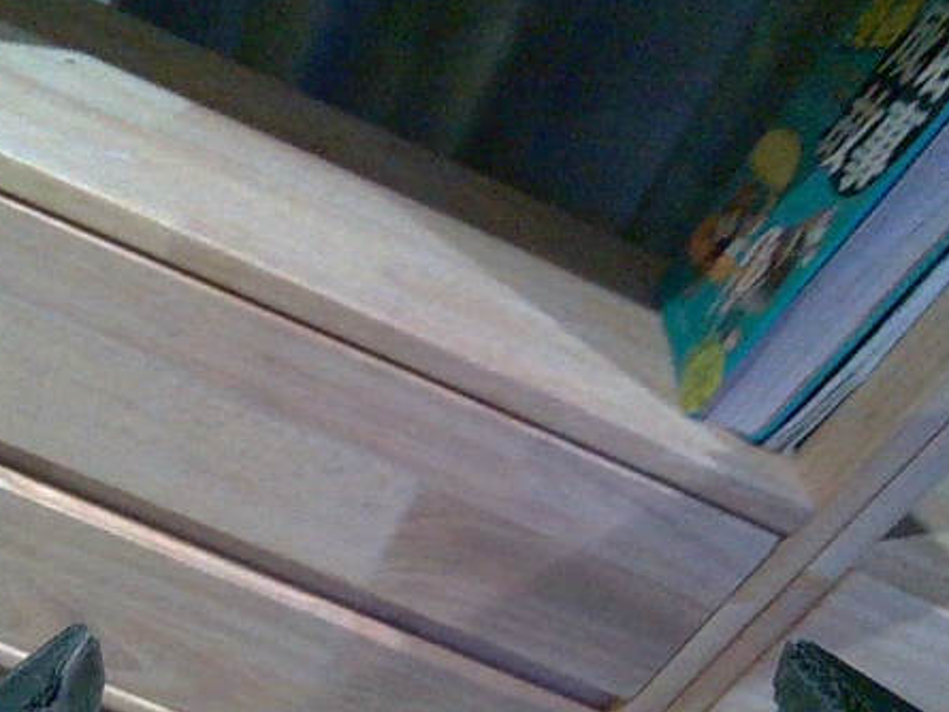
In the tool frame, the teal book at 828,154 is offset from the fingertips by 215 mm right, 5 mm up and 348 mm forward.
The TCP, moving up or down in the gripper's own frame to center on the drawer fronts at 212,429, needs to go 114 mm down.
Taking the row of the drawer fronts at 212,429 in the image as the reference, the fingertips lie below it.
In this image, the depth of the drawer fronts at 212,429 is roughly 414 mm.
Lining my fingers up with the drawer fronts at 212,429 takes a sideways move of 79 mm left.
